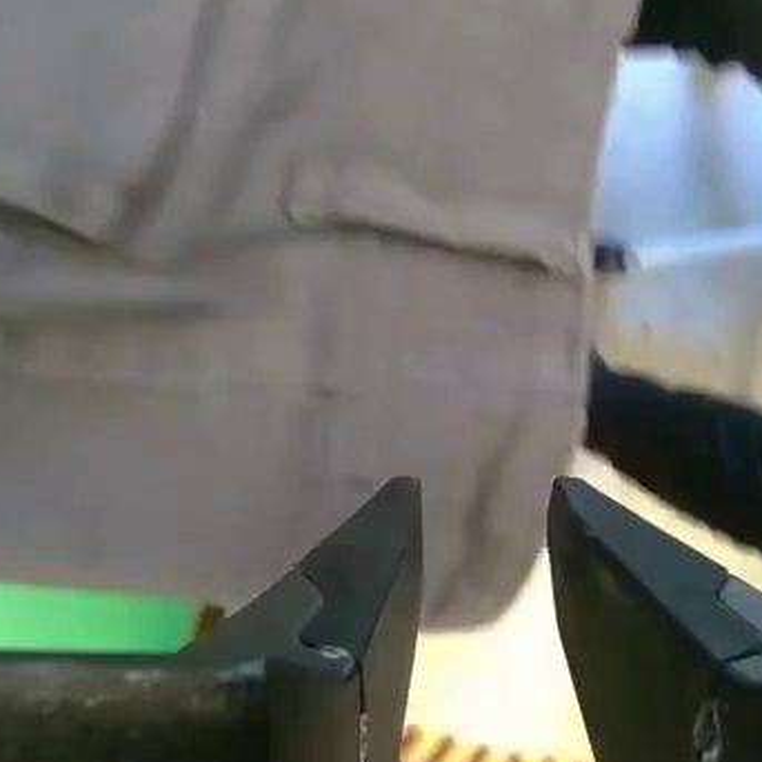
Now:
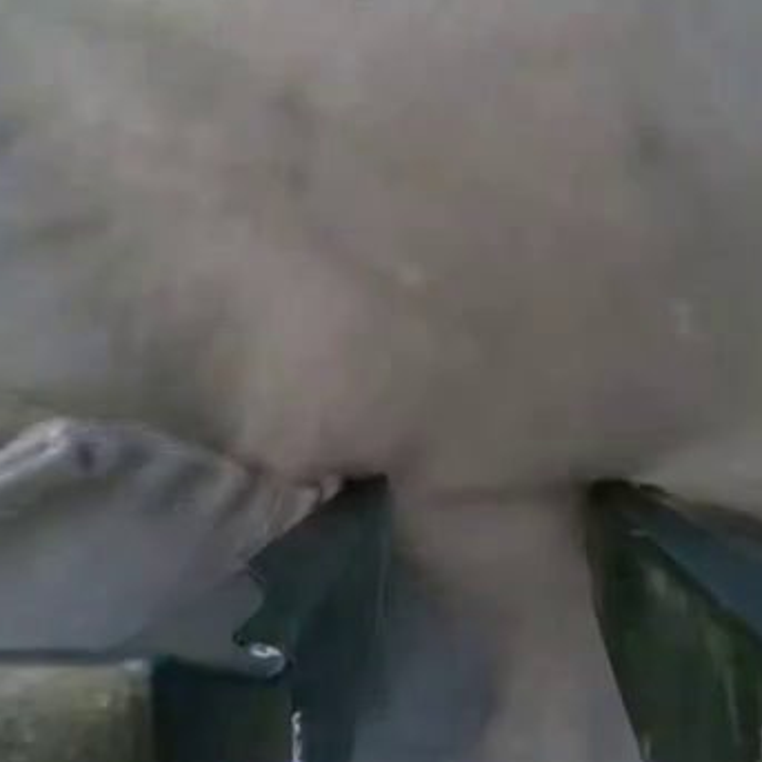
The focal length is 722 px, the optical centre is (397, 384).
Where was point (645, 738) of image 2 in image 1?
on the gripper
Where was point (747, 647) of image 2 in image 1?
on the gripper
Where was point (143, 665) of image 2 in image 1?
on the gripper
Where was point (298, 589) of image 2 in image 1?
on the gripper
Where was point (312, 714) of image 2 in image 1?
on the gripper
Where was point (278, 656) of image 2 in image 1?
on the gripper
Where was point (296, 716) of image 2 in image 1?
on the gripper
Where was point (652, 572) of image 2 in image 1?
on the gripper
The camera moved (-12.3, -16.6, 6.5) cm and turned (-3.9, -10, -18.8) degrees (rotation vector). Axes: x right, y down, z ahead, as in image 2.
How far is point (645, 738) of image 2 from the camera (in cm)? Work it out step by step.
Match in image 1: it moves with the camera, so can't triangulate
Estimated depth ≈ 8.2 cm
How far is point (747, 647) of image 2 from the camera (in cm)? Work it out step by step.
Match in image 1: it moves with the camera, so can't triangulate
Estimated depth ≈ 6.1 cm
